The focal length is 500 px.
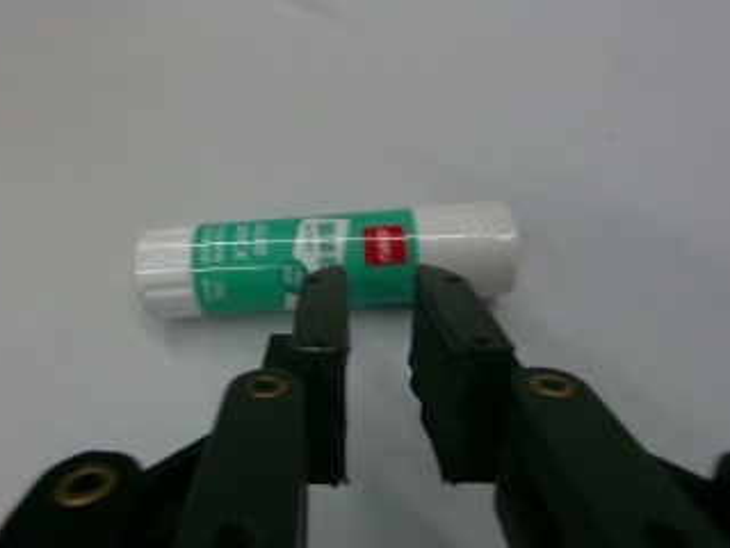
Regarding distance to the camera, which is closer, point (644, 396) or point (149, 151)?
point (644, 396)

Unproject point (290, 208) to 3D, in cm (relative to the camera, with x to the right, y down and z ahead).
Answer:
(-2.4, -2.1, 16.0)

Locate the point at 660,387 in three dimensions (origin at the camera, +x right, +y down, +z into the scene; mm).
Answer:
(76, 29, 131)

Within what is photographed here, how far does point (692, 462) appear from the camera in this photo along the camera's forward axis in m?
0.122

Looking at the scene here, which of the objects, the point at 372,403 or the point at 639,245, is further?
the point at 639,245

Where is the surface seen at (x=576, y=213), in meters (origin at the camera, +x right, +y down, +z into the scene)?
(0.066, -0.019, 0.160)

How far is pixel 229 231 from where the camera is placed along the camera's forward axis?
0.435ft

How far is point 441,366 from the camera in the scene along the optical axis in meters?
0.082

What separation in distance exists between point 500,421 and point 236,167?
0.420ft

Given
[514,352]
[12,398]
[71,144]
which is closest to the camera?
[514,352]

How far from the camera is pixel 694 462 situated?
0.122 metres

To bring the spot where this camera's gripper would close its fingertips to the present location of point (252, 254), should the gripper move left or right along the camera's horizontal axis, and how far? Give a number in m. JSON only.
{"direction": "left", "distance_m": 0.032}

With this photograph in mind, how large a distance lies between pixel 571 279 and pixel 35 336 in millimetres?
156

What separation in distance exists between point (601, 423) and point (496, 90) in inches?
6.08

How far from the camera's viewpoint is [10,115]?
18.3 cm

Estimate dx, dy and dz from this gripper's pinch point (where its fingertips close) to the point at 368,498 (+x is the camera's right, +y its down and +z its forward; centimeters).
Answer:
(-0.2, 4.4, 0.4)

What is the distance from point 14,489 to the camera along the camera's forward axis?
0.115 m

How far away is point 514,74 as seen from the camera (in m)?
0.194

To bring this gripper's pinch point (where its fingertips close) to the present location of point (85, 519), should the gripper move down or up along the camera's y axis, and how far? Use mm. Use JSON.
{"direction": "down", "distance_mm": 18}

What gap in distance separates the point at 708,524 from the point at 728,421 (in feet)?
0.314

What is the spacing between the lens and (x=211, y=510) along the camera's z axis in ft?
0.163

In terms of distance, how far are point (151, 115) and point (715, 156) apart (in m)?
0.200

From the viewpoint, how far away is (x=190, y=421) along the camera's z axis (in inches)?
4.90

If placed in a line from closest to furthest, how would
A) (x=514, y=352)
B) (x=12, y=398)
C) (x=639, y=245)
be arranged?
(x=514, y=352)
(x=12, y=398)
(x=639, y=245)

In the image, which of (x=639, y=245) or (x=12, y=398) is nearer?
(x=12, y=398)

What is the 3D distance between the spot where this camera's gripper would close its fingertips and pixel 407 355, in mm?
27

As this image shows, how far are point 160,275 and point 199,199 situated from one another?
41 millimetres
